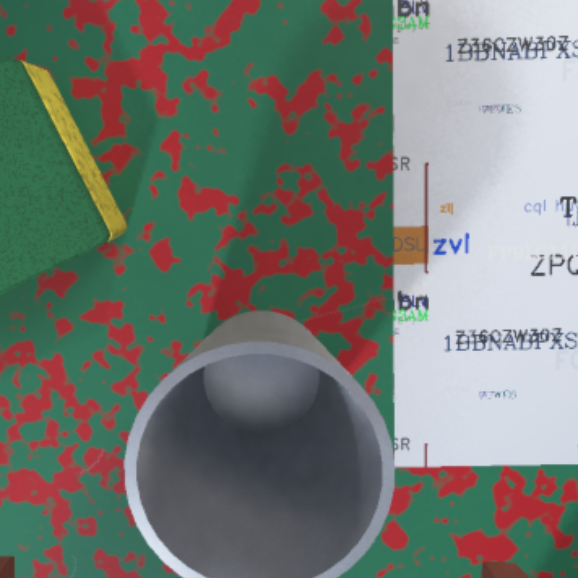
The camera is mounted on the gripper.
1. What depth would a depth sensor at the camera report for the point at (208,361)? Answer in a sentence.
Its depth is about 18.5 centimetres.
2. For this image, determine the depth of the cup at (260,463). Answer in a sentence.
Its depth is about 25.4 centimetres.
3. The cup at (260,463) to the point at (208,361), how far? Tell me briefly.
About 8.0 centimetres, straight-line.
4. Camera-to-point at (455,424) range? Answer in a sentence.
It's 27.9 centimetres away.
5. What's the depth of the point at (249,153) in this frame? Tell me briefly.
Approximately 26.0 centimetres.
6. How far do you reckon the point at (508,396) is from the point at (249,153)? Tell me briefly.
Around 12.6 centimetres, point to point.
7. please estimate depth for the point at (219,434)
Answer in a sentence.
Its depth is about 26.2 centimetres.
